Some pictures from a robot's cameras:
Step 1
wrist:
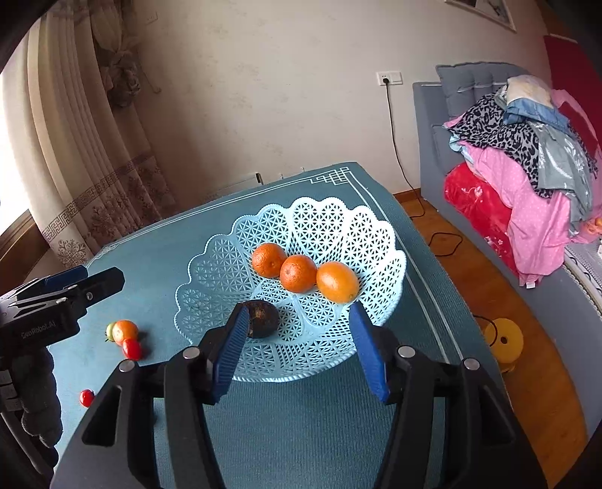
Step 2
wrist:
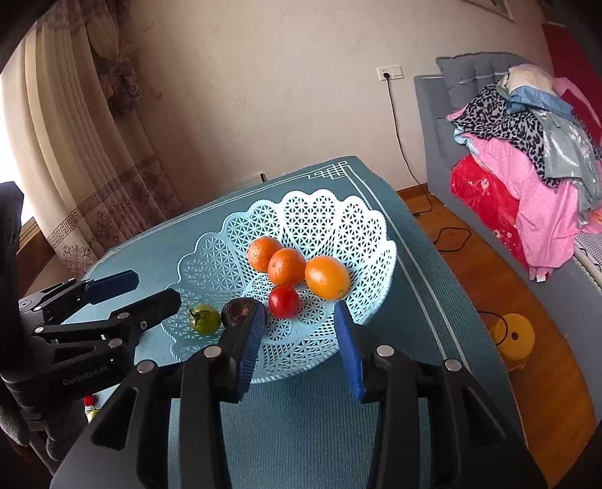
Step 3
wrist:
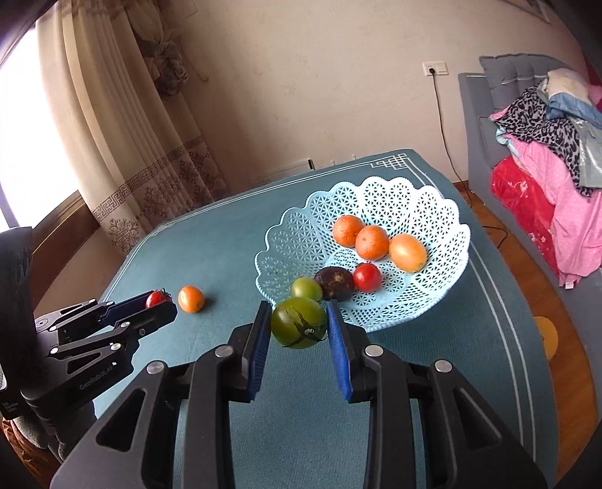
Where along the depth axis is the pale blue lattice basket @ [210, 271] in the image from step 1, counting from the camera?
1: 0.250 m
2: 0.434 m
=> 1
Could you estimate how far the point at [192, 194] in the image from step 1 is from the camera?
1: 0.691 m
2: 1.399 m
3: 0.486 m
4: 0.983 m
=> 2
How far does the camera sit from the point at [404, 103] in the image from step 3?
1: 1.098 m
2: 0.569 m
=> 1
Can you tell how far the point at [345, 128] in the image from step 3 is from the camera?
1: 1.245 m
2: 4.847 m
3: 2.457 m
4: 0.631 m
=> 1
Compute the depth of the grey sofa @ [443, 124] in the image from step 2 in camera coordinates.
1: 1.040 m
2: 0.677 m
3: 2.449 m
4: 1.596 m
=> 1
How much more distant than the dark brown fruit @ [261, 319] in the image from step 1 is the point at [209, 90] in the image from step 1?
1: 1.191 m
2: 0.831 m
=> 2
